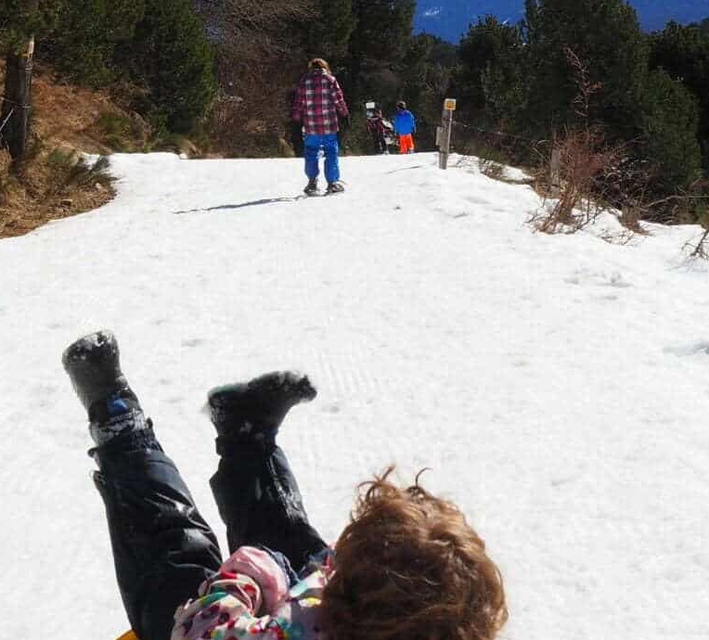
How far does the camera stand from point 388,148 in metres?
26.7

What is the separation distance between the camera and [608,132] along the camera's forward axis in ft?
78.7

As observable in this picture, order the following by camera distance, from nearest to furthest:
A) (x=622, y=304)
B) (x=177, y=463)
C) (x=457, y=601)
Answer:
(x=457, y=601) < (x=177, y=463) < (x=622, y=304)

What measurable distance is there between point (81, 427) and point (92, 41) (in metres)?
12.1

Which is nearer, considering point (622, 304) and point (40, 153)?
point (622, 304)

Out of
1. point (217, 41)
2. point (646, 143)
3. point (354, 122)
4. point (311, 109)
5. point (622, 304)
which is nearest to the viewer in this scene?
point (622, 304)

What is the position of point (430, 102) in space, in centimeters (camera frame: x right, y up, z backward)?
(282, 821, -4235)

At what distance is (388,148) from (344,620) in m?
25.1

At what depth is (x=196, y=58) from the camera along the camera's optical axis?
2146 centimetres

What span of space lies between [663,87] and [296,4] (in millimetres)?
10271

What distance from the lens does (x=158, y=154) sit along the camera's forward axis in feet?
57.4

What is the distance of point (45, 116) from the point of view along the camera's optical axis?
56.4 feet

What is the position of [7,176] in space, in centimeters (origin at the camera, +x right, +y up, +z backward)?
(-383, 159, -1211)

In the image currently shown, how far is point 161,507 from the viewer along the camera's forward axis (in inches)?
102

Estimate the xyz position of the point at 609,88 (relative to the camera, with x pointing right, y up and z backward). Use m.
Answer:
(5.41, 4.95, -24.26)

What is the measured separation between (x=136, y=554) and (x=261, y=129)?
2780 centimetres

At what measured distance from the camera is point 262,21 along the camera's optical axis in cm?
3040

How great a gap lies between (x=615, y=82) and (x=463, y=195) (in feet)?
44.9

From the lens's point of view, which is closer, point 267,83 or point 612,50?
point 612,50

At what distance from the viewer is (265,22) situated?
30.8 m

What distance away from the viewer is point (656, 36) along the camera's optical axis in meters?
37.9

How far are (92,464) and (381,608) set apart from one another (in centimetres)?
251

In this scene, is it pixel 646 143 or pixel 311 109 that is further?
pixel 646 143
